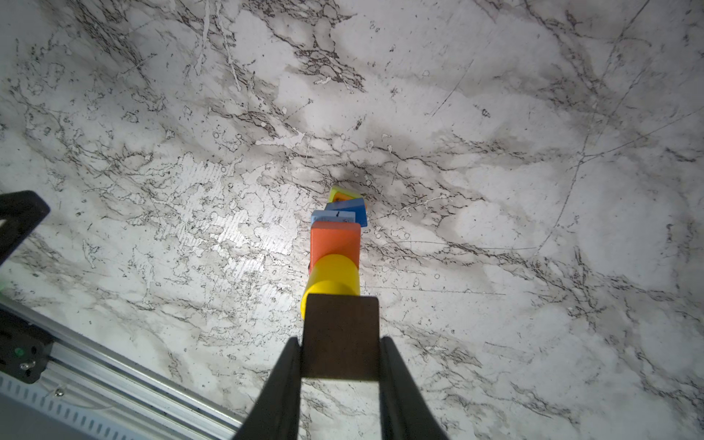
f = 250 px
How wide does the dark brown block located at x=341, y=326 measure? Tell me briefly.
It measures about 0.029 m.
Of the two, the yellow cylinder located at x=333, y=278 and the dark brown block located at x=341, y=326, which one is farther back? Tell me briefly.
It's the yellow cylinder.
